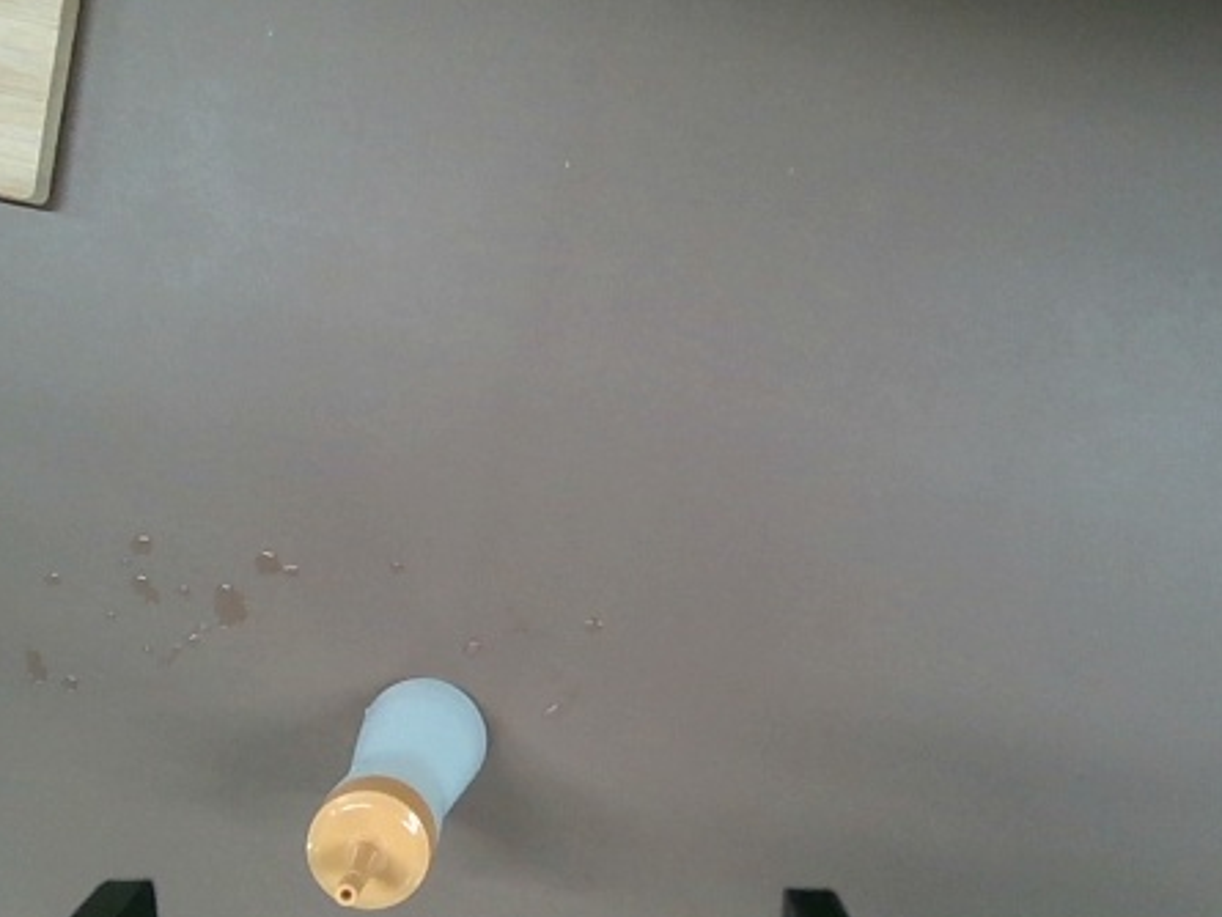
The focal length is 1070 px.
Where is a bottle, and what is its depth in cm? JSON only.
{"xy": [421, 739], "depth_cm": 53.1}
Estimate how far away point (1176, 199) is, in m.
0.558
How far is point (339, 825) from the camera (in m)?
0.444
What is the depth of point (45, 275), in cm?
59.0
